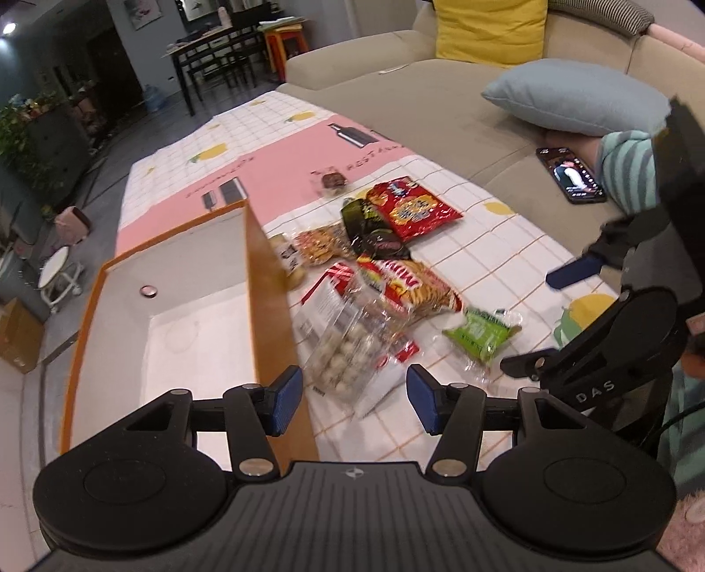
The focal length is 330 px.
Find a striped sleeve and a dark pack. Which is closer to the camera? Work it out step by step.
Striped sleeve: at (625, 167), depth ≈ 33.3 cm
Dark pack: at (370, 229), depth ≈ 39.2 cm
Compare the depths: 33.3 < 39.2
Answer: striped sleeve
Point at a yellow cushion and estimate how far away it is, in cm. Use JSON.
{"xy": [489, 31], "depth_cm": 74.3}
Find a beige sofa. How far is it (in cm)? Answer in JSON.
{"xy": [396, 83], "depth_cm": 80.9}
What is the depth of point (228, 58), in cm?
292.6
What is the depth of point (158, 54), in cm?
305.3
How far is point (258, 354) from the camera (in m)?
0.213
